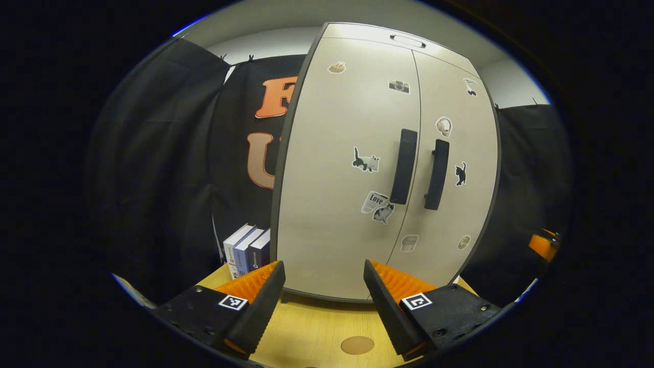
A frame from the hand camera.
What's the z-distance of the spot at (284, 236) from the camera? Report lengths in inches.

~12.8 in.

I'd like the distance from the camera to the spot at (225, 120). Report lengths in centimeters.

~74.3 cm.

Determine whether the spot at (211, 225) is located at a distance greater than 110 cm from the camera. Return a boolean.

False

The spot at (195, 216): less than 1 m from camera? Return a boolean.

True

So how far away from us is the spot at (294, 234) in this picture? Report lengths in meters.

~0.321 m.

